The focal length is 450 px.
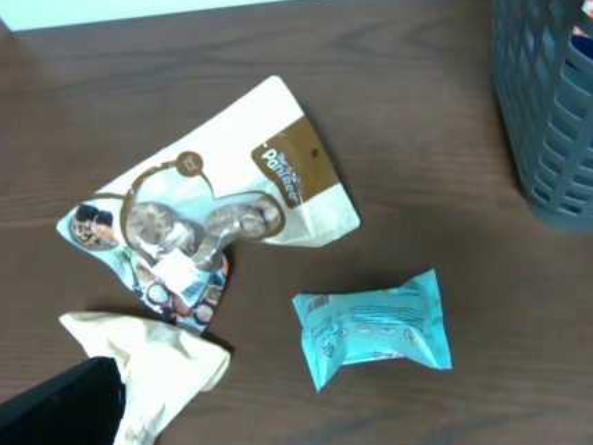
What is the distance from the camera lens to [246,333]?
40.7 cm

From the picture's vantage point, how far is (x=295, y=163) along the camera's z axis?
1.373 feet

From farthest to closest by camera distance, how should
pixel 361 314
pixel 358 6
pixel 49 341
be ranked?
pixel 358 6, pixel 49 341, pixel 361 314

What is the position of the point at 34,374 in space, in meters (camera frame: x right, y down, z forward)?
(-0.241, 0.140, 0.434)

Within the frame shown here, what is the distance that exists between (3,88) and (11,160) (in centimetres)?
15.0

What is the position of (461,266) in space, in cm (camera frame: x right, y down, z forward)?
(14.7, 3.9, 39.0)

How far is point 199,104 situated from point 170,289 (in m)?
0.255

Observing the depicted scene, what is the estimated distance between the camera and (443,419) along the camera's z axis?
0.336 m

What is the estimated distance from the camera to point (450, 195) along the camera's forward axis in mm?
425

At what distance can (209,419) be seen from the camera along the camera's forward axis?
1.240ft

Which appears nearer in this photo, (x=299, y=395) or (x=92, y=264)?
(x=299, y=395)

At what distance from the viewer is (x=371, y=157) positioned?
0.468 metres

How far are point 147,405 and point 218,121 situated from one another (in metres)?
0.244

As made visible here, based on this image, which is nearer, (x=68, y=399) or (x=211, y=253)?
(x=68, y=399)

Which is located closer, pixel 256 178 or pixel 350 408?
pixel 350 408

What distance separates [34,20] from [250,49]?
0.369m

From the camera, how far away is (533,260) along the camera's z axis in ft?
1.237

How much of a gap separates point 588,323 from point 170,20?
0.642 m

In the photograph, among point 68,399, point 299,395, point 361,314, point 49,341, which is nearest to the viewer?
point 68,399

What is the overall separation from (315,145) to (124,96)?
31.8 cm

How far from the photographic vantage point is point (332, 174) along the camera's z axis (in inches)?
16.09

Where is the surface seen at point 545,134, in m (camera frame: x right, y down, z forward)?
(0.173, -0.061, 0.299)

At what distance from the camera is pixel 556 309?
1.162 feet
